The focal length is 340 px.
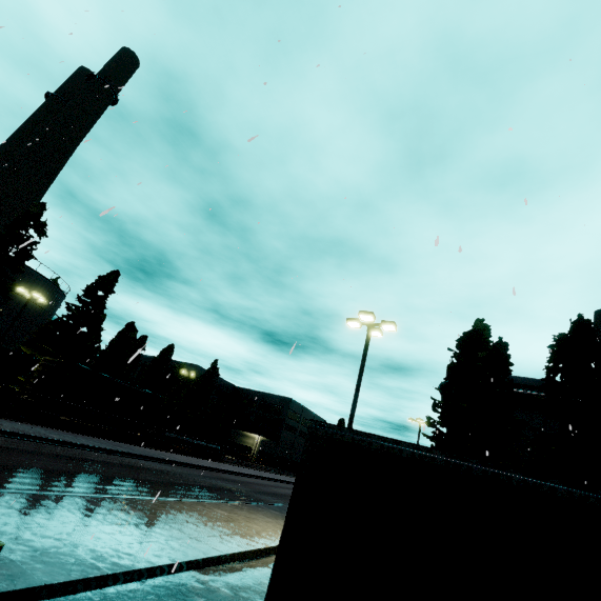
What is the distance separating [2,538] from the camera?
6.64 m

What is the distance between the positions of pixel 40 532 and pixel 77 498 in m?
3.60

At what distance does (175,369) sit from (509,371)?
6219 cm

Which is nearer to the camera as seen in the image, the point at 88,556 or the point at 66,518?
the point at 88,556

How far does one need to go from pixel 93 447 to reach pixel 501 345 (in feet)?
91.5

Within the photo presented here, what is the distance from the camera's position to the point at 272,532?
13958 mm

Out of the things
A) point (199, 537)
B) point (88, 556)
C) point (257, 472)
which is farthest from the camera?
point (257, 472)

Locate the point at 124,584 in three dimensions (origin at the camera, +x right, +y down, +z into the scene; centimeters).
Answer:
(-351, 572, 677)

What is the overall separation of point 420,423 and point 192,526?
2822 centimetres

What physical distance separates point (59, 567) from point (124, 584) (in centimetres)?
134

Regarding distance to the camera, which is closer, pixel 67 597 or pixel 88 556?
pixel 67 597

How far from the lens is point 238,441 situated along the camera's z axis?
6951 cm

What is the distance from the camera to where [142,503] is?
40.3 ft

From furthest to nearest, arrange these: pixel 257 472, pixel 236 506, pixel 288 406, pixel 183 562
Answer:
pixel 288 406, pixel 257 472, pixel 236 506, pixel 183 562

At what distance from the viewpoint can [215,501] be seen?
16.6 metres

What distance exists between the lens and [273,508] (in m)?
19.9

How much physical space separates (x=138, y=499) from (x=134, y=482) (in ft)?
16.5

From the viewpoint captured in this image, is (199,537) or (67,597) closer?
(67,597)

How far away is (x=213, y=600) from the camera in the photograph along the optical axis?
706 centimetres

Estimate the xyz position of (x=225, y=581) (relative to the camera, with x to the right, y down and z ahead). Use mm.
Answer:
(-1803, 6883, 8189)

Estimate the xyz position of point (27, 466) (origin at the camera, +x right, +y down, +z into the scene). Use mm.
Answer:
(-10976, 6770, 13760)

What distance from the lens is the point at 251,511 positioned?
17.1m

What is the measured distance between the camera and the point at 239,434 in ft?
231
